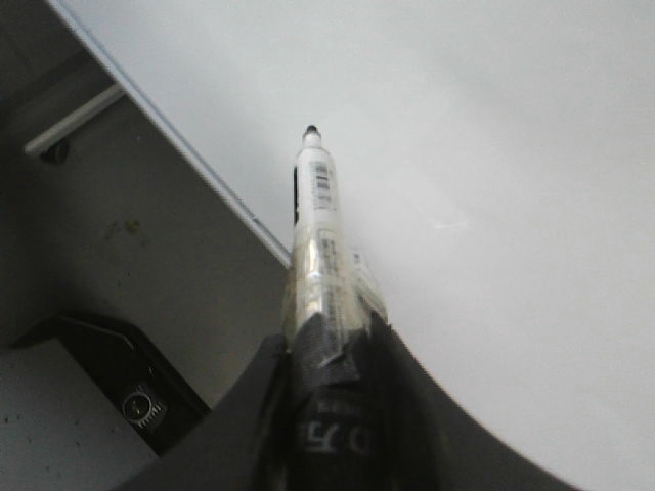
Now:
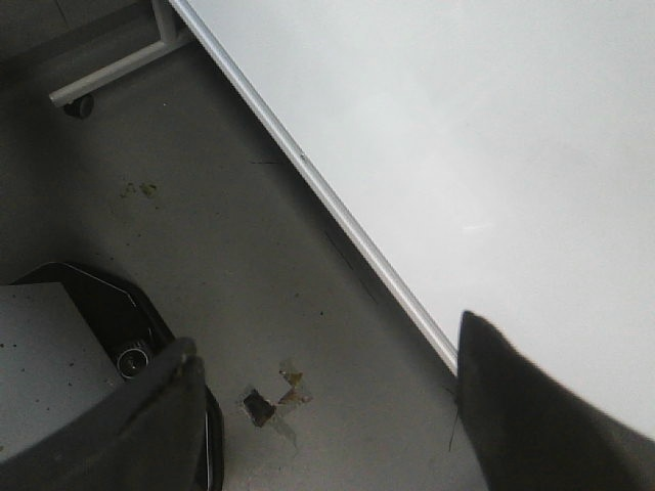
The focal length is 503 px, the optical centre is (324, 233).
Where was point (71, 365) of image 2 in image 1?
[76, 423]
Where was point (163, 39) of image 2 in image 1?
hidden
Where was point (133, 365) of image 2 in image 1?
[138, 410]
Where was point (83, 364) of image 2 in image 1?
[88, 419]
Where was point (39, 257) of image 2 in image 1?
[35, 308]
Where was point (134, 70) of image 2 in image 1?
[103, 109]
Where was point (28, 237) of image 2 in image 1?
[21, 291]
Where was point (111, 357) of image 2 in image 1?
[115, 405]
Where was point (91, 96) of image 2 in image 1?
[66, 141]
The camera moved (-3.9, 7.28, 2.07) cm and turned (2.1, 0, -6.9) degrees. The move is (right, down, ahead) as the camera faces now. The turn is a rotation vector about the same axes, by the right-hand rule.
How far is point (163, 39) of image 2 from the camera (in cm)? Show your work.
Same point in image 1: hidden, so can't triangulate
Depth ~ 116.8 cm
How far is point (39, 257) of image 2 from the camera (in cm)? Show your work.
Same point in image 1: (35, 308)
Lens distortion: small
With the camera's turn undone = (35, 308) rotated by (-2.1, 0, 6.9) degrees = (26, 291)
Disparity in y = 291 - 257 = 34 px
Pixels from centre = 291 - 233 = 58 px
Depth = (focal length * move down - pixels from centre * move ahead) / disparity = (503 * 7.28 - 58 * 2.07) / 34 = (3661.84 - 120.06) / 34 = 3541.78 / 34 = 104.2 cm
